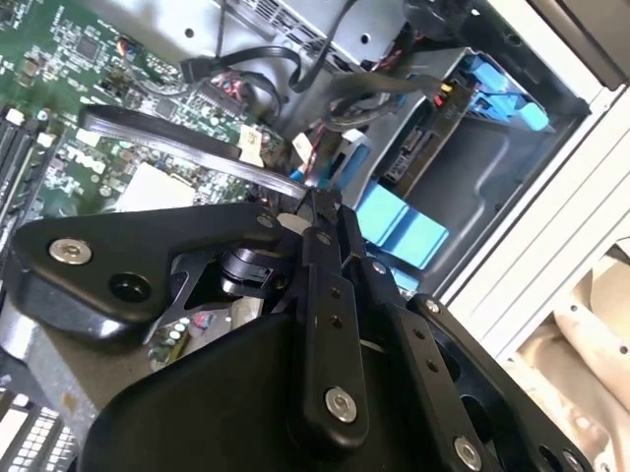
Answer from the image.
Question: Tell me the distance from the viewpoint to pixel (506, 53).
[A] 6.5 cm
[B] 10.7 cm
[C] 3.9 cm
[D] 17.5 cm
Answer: [D]

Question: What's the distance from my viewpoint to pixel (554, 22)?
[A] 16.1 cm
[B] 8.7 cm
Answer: [A]

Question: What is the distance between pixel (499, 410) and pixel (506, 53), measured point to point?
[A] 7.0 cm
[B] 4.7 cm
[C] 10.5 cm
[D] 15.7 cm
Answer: [D]

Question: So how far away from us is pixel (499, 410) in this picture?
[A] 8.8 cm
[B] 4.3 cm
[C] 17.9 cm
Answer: [A]

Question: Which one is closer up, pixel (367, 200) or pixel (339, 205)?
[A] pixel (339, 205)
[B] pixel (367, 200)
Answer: [A]

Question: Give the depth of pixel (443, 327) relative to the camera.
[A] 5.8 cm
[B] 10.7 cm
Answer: [B]

